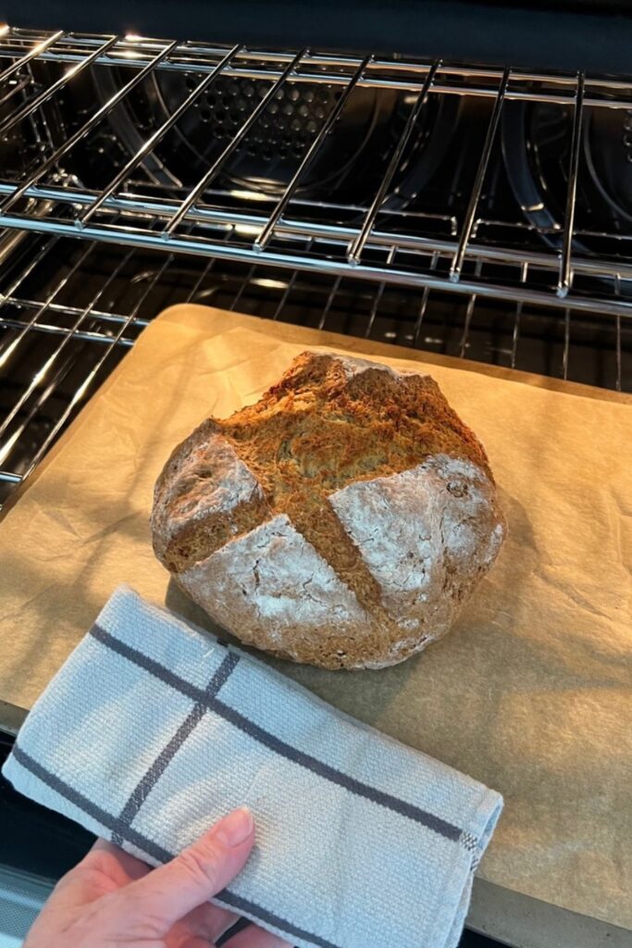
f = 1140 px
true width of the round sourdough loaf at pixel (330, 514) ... 20.0 cm.
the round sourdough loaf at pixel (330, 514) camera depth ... 64.8 cm.
